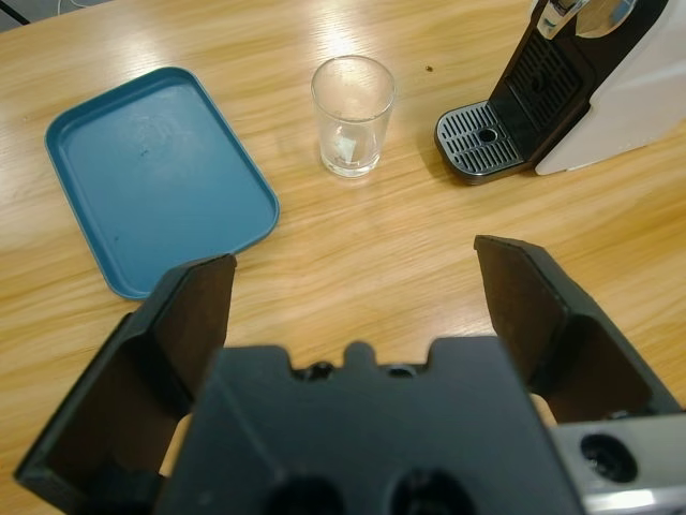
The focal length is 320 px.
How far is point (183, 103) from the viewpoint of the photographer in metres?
0.351

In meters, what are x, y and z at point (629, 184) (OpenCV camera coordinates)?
(0.318, -0.107, 0.357)

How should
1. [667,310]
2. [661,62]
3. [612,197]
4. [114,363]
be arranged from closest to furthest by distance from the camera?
[114,363] → [661,62] → [667,310] → [612,197]

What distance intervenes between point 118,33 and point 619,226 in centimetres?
62.4

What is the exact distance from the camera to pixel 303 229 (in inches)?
12.62

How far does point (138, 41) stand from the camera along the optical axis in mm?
377

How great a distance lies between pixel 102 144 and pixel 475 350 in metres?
0.425

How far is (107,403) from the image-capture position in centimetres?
6.5

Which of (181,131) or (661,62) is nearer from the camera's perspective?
(661,62)

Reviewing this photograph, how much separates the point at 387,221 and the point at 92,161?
1.023 feet

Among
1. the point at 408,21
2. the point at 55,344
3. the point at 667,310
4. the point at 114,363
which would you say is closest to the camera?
the point at 114,363

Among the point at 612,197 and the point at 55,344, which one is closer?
the point at 55,344

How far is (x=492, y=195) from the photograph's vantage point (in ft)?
1.125

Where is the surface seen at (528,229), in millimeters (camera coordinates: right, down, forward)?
(187, -51, 334)

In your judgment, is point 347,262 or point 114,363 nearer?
point 114,363

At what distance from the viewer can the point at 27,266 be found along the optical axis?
294 mm

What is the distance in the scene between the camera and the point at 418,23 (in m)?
0.409

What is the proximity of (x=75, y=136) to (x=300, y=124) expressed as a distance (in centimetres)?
23.9

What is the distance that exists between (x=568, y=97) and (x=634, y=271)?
0.195 metres

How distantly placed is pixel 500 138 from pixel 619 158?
0.161 m

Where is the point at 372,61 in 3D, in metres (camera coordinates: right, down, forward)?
(0.020, -0.190, 0.279)

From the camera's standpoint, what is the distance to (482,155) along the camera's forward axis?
1.071ft

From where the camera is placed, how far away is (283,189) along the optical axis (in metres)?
0.332
